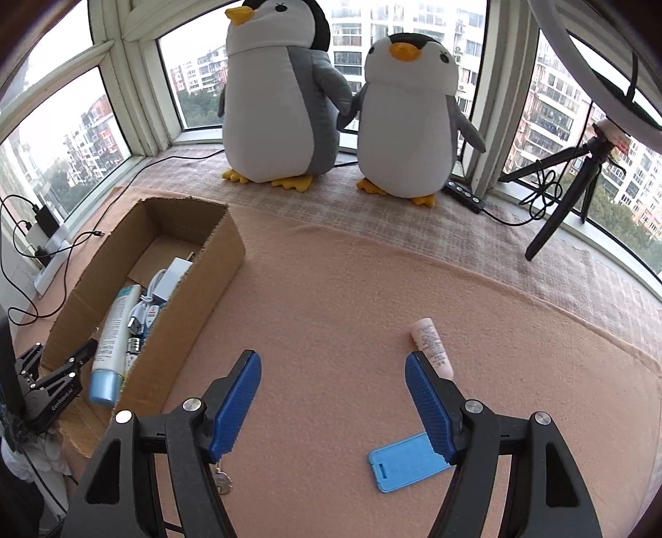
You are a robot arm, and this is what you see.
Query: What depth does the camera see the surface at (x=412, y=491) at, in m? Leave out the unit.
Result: 0.138
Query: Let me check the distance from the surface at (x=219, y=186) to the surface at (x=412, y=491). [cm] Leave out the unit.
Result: 44.3
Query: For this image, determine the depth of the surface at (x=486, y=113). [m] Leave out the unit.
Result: 0.224
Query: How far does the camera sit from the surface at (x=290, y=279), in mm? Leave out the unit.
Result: 245
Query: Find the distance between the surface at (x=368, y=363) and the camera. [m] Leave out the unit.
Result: 0.198
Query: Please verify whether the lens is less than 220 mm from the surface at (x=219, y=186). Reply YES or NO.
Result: NO
